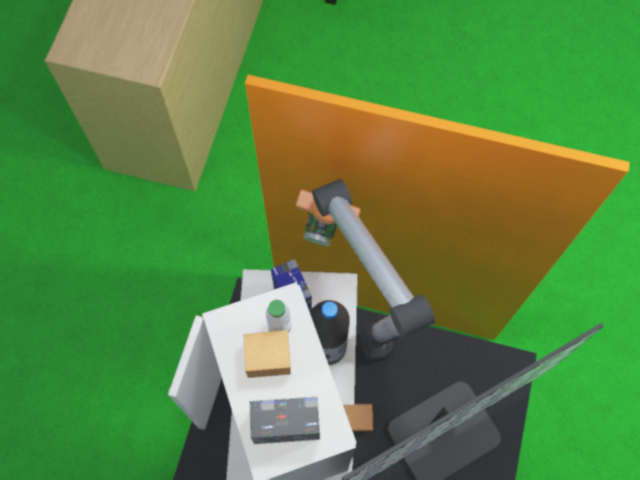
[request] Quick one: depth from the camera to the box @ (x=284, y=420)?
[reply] 1.4 m
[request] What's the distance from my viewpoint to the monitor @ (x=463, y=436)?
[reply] 1.8 m
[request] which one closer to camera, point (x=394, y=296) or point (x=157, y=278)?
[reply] point (x=394, y=296)
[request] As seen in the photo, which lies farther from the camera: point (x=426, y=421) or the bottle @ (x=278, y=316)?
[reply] point (x=426, y=421)
